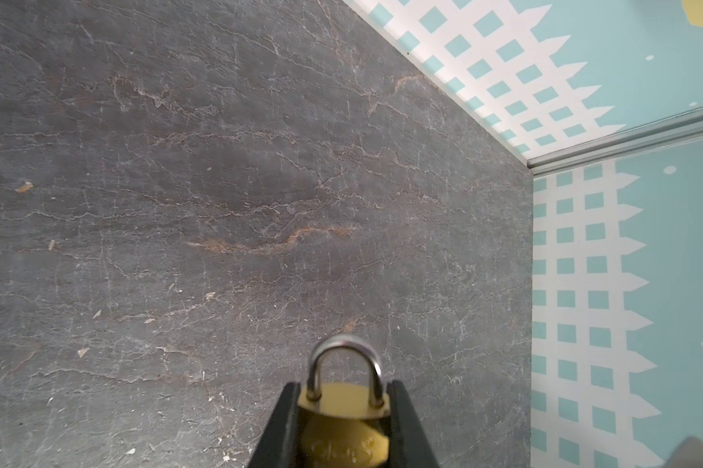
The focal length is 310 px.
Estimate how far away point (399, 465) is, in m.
0.062
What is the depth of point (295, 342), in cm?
30.7
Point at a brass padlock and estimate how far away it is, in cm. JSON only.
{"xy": [344, 411], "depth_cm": 7.9}
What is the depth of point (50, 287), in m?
0.210
